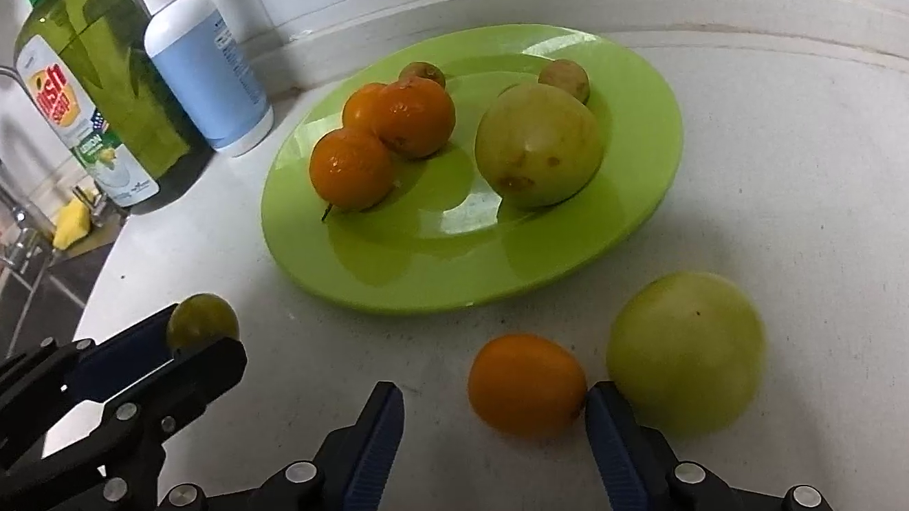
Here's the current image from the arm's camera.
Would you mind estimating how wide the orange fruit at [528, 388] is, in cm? 3.5 cm
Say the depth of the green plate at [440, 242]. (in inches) 7.0 in
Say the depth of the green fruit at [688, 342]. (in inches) 3.9 in
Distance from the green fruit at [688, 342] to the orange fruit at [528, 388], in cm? 4.6 cm
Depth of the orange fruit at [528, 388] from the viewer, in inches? 4.6 in
